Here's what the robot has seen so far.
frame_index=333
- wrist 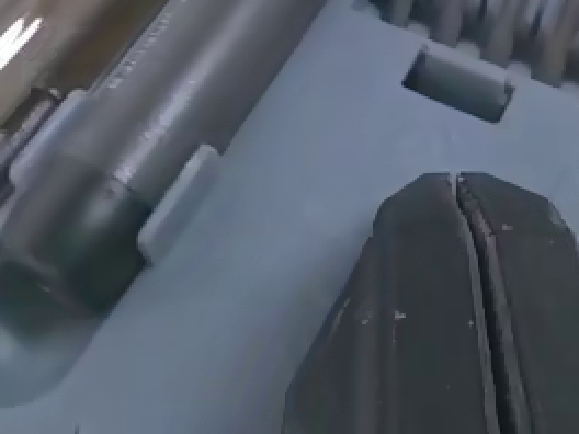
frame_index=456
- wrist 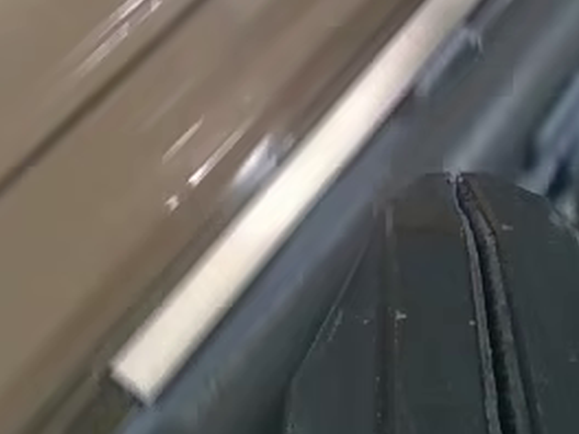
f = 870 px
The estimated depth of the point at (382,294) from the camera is 7.2 centimeters.
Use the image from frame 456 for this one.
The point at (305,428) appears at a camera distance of 6.4 centimeters.
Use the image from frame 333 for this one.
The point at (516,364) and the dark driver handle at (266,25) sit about 6.9 centimeters from each other.
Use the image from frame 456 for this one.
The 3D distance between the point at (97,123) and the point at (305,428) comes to 9.5 centimeters.
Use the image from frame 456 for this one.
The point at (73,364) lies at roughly 14.8 centimeters from the camera.
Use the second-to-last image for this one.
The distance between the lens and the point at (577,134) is 11.0 centimeters.
